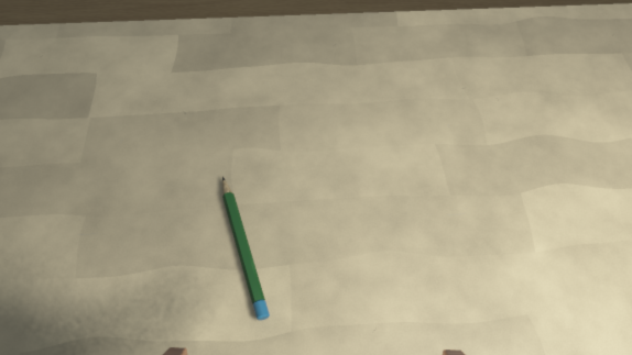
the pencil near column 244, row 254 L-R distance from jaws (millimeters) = left by 50
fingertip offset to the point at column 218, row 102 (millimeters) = left by 89, up by 56, forward by 280
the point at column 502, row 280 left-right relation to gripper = right
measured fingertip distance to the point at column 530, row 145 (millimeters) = 314
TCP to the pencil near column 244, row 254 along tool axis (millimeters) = 155
